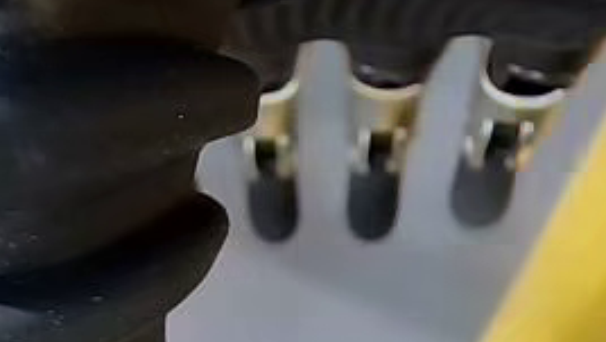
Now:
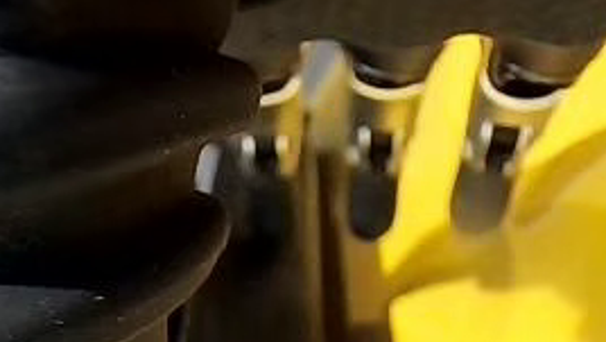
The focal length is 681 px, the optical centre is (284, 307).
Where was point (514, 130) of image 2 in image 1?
on the gripper
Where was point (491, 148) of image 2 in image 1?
on the gripper
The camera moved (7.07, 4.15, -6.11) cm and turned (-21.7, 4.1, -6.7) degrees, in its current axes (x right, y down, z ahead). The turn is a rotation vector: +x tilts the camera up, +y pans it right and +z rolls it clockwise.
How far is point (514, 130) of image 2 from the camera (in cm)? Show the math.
Same point in image 1: it moves with the camera, so can't triangulate
Depth ≈ 13.1 cm
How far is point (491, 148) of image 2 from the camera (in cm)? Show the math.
Same point in image 1: it moves with the camera, so can't triangulate
Depth ≈ 13.7 cm
